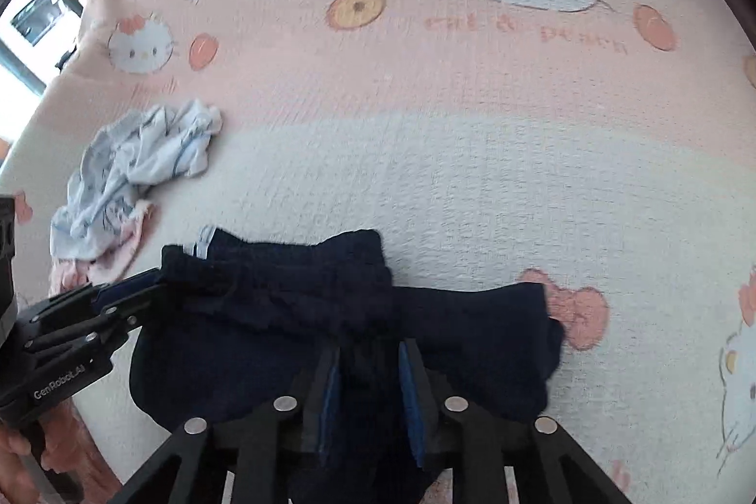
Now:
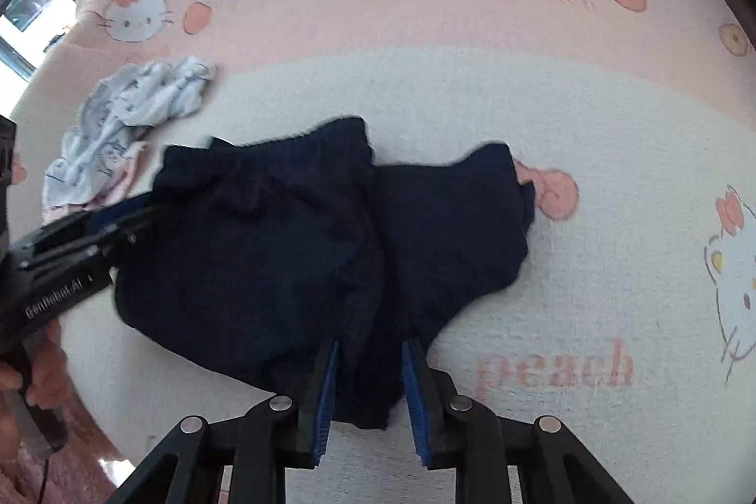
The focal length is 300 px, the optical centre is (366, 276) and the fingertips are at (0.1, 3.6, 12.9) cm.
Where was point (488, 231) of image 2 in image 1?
[510, 374]
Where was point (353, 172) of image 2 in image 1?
[369, 305]
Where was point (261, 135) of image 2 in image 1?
[270, 219]
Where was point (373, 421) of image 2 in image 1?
out of view
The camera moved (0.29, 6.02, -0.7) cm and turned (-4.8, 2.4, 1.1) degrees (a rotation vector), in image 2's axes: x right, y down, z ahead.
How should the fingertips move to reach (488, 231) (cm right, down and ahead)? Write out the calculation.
In image 1: (510, 374)
Lens distortion: too large to triangulate
Estimated depth: about 14.5 cm
Right of the camera: about 6.3 cm
Down from the camera: about -2.3 cm
Offset = (right, down, depth) - fingertips = (6.3, -2.3, 14.5) - (0.1, 3.6, 12.9) = (6.2, -5.9, 1.6) cm
Between the fingers? no
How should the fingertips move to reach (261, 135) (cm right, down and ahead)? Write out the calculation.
In image 1: (270, 219)
Lens distortion: too large to triangulate
Estimated depth: about 22.9 cm
Right of the camera: about -9.1 cm
Down from the camera: about -12.3 cm
Offset = (right, down, depth) - fingertips = (-9.1, -12.3, 22.9) - (0.1, 3.6, 12.9) = (-9.2, -15.9, 10.0) cm
Between the fingers? no
